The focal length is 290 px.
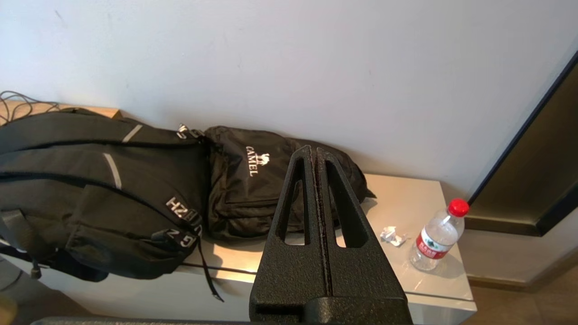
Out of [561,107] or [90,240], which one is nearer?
[90,240]

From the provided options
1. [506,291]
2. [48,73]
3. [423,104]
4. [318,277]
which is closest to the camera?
[318,277]

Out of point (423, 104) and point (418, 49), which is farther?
point (423, 104)

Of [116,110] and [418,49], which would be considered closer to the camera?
[418,49]

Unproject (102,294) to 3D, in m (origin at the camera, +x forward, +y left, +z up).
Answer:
(0.865, 0.553, -0.380)

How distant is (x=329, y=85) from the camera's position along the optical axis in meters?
0.662

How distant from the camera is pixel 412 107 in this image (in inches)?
26.53

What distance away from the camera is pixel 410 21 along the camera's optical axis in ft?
1.795

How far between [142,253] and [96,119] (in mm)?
309

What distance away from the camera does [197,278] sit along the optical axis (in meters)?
0.649

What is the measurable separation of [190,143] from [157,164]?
118mm

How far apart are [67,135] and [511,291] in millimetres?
1571

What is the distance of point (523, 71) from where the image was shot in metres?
0.583

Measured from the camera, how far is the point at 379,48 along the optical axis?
58.9 centimetres

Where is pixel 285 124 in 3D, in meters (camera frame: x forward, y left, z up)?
(0.757, 0.008, 0.108)

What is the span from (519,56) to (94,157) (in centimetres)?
82.8

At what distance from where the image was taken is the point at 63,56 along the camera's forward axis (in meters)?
0.701

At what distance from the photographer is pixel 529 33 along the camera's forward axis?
534mm

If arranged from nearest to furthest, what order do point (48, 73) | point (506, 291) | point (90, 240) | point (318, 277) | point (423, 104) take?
1. point (318, 277)
2. point (90, 240)
3. point (423, 104)
4. point (48, 73)
5. point (506, 291)

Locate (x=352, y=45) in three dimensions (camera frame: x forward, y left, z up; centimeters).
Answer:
(59.2, -13.0, 24.6)

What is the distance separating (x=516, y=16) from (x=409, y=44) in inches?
7.14

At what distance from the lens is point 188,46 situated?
2.105ft

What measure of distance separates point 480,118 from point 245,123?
56.6 centimetres
